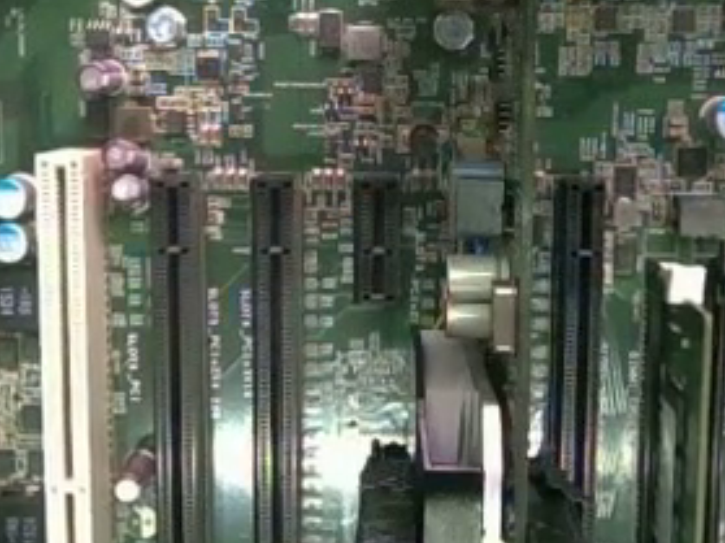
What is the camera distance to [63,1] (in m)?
0.206

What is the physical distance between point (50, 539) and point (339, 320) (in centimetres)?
7.2

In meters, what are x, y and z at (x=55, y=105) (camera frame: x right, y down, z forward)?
(-0.063, -0.034, 0.210)

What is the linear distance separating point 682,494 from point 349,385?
7.3 centimetres

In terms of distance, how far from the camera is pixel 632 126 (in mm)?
206

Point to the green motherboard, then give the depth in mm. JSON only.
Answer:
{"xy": [339, 94], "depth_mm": 207}

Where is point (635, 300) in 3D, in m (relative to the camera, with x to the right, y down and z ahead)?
(0.057, 0.006, 0.212)

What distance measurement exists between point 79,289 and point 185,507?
0.052 metres

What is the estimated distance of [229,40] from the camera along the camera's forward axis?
20.6 centimetres

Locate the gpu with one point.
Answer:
[463,393]

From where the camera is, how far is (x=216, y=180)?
211mm

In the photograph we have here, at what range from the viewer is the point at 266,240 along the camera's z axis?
0.211 meters

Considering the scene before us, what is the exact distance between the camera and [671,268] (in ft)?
0.632

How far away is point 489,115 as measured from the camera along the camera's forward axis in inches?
8.14

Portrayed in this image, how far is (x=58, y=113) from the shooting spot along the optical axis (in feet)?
0.690
